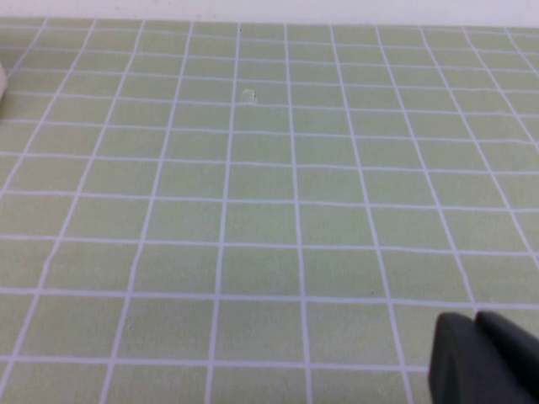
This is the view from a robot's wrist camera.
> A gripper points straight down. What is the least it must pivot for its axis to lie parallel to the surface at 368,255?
90 deg
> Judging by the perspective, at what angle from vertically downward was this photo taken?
47 deg
